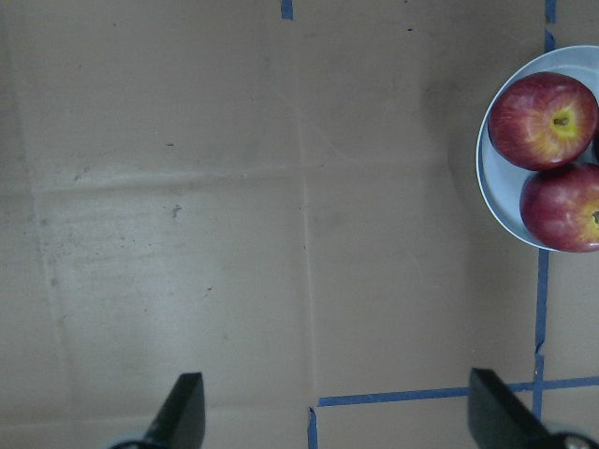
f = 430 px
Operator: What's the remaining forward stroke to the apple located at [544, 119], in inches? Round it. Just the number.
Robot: 7
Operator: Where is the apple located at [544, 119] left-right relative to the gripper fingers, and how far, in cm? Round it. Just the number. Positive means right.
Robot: +17
